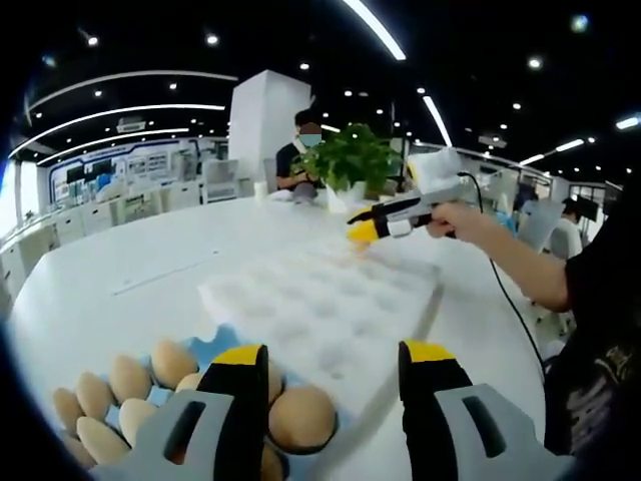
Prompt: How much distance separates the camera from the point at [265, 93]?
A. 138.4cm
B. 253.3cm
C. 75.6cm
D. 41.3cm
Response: B

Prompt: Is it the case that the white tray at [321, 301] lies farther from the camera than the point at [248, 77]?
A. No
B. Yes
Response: A

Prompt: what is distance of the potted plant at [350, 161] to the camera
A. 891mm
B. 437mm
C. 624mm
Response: C

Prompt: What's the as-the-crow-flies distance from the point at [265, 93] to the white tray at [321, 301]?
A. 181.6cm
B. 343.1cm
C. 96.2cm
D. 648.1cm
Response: B

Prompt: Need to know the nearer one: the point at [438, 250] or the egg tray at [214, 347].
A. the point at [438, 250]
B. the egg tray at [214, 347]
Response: B

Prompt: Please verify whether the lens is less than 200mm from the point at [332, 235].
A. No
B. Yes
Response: A

